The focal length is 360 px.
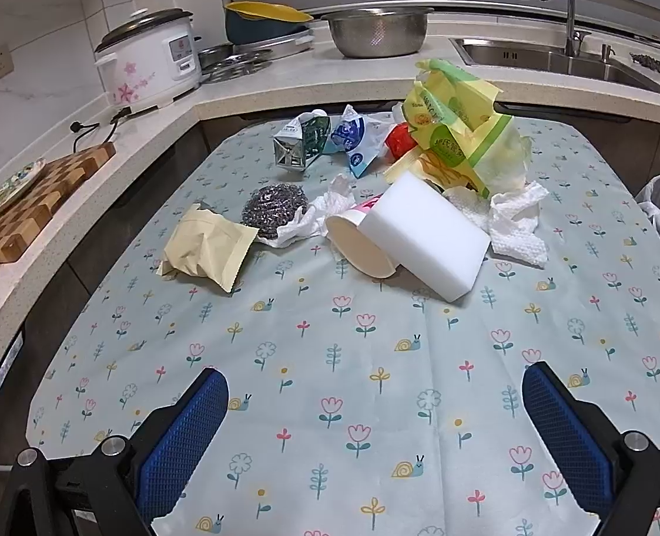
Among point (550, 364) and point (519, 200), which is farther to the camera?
point (519, 200)

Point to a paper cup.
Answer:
(359, 247)

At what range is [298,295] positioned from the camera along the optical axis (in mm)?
327

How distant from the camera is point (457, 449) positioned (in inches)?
7.84

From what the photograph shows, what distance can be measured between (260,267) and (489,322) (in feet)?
0.729

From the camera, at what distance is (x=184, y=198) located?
52.3 cm

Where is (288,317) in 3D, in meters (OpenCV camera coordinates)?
(-0.036, 0.043, 0.309)

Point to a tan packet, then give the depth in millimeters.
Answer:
[206,247], 338 millimeters

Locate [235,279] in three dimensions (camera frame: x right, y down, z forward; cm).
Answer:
(-9.4, 1.1, 35.5)

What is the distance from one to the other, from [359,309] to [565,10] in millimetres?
1254

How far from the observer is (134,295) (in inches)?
14.68

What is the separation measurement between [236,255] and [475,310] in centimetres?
22.7

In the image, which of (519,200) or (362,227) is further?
(519,200)

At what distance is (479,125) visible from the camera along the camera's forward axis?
0.979 ft

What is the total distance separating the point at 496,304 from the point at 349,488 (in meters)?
0.185

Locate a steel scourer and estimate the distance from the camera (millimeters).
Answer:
(274,209), 376 millimeters

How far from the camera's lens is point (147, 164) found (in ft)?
1.825

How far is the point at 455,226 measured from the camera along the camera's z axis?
28.6cm

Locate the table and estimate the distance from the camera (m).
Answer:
[371,467], 0.204 m

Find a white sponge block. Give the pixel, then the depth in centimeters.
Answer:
[424,247], 26.8 centimeters

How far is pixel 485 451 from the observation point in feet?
0.634

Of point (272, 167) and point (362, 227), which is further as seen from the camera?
point (272, 167)
